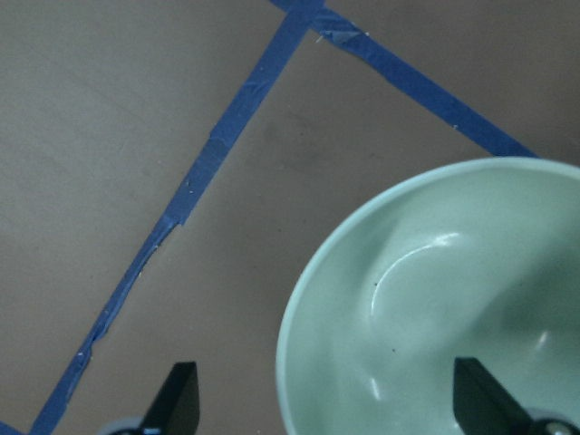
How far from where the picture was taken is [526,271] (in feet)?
0.57

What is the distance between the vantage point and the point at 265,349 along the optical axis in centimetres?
19.4

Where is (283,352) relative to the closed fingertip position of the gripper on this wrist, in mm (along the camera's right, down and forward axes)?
(-15, -12, -18)

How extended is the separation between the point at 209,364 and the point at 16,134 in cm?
13.1

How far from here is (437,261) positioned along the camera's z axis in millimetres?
179

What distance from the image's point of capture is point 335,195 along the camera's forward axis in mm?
180

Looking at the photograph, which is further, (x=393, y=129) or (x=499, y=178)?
(x=393, y=129)

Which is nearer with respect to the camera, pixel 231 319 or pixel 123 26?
pixel 123 26

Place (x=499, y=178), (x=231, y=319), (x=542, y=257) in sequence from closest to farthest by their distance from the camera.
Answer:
(x=499, y=178) < (x=542, y=257) < (x=231, y=319)

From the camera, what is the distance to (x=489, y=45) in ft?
0.55

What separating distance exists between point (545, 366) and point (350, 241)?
99mm

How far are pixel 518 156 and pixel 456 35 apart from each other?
5.6cm

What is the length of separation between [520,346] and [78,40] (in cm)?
22.4

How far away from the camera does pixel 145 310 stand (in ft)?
0.63

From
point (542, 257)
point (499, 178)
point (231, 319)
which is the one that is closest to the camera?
point (499, 178)

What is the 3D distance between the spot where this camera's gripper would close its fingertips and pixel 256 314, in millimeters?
44

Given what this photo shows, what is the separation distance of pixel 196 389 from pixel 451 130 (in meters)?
0.14

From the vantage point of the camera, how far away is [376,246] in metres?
0.17

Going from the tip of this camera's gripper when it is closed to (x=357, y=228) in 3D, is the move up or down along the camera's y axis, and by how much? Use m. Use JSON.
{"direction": "up", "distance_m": 0.053}

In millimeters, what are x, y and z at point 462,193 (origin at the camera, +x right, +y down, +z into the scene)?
(64, -9, 157)

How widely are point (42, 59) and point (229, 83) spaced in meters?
0.08

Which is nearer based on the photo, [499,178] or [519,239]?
[499,178]

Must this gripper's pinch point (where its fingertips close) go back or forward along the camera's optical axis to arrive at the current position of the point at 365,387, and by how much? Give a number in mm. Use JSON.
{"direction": "forward", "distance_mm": 25}

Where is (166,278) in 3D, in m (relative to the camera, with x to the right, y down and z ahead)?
(-0.056, 0.027, 0.188)

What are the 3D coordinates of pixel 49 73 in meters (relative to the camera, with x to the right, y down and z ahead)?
(-0.100, -0.059, 0.173)

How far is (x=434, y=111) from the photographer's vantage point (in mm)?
173

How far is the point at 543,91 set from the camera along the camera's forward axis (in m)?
0.17
